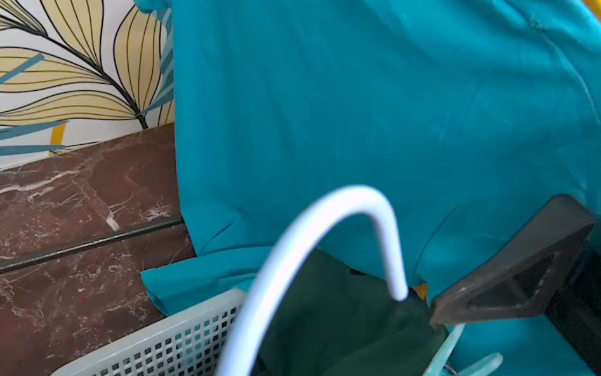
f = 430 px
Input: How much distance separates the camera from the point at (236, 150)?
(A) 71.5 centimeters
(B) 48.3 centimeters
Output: (B)
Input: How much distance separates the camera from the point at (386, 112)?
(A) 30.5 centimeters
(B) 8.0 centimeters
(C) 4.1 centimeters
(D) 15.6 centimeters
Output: (A)
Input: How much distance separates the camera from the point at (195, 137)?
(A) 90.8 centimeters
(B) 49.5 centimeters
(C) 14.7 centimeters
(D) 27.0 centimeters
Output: (B)
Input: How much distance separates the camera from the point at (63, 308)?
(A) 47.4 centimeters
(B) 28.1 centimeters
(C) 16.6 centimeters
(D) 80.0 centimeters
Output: (A)
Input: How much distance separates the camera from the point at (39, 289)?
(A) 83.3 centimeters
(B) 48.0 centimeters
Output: (B)
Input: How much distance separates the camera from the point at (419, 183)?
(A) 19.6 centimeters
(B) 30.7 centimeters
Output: (B)
